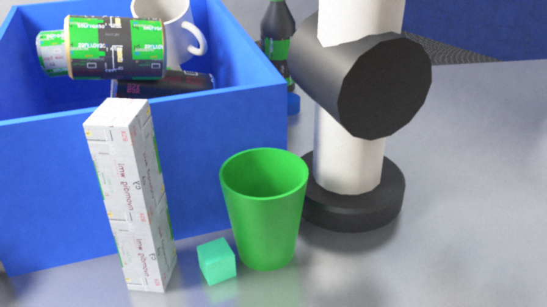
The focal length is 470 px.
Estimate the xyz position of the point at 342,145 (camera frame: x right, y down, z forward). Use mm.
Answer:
(72, -9, 494)

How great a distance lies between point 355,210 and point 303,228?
2.54 inches

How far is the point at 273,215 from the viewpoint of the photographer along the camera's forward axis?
1.402 feet

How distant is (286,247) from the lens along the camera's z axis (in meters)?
0.466

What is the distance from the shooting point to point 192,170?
47.9cm

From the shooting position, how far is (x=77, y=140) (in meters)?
0.425

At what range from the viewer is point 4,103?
0.547m

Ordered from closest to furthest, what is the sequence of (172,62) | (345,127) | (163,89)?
(345,127), (163,89), (172,62)

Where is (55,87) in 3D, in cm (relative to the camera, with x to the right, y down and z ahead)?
(-36.2, -11.0, 78.1)

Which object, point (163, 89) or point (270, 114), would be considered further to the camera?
point (163, 89)

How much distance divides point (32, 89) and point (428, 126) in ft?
1.957

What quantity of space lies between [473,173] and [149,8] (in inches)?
20.45

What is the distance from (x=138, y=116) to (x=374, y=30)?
220 mm

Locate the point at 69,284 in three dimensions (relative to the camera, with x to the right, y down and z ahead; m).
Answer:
(-0.204, 0.131, 0.470)

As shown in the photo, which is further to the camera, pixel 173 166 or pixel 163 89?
pixel 163 89

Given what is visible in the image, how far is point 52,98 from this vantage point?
0.790 m

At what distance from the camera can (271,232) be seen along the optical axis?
1.451ft

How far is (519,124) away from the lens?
720 millimetres

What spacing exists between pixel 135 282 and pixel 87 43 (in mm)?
267

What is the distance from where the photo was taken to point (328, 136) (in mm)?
498

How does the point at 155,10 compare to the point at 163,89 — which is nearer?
the point at 163,89

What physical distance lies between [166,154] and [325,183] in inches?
7.16

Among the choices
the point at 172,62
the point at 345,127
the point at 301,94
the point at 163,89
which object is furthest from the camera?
the point at 301,94
